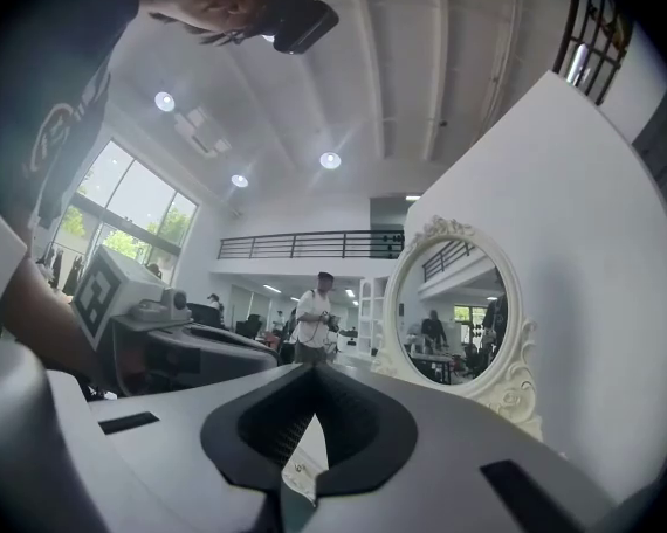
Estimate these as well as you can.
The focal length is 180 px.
larger camera distance the spot at (205,285) or the spot at (420,130): The spot at (205,285)
viewer distance to the spot at (174,278): 410 cm
sensor-to-spot at (321,120) distance: 352 cm
the spot at (225,189) camera range: 509 cm
straight-line distance the spot at (321,120) to the spot at (174,278): 584 cm
the spot at (321,143) distance from lens: 403 cm
